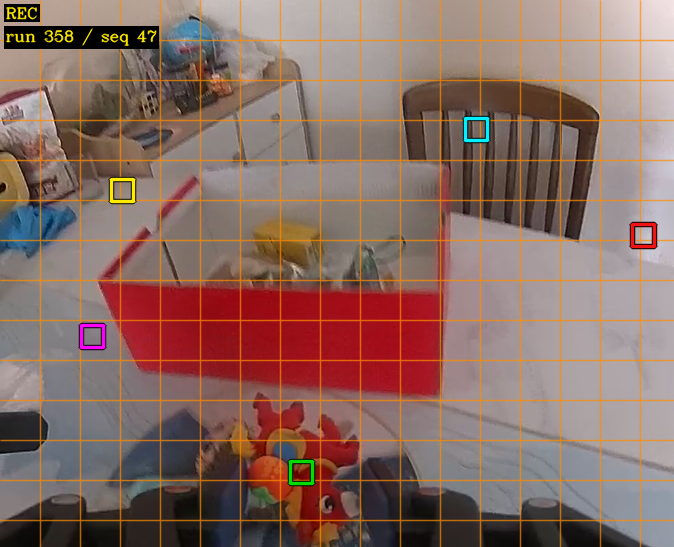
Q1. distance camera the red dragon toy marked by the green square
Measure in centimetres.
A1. Approx. 13.7 centimetres

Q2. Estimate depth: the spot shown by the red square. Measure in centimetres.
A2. Approx. 115.0 centimetres

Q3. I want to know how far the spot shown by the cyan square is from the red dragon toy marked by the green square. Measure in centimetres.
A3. Approx. 116.1 centimetres

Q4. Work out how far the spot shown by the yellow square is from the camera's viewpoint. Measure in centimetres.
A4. Approx. 85.5 centimetres

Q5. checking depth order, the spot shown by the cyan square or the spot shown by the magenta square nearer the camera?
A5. The spot shown by the magenta square

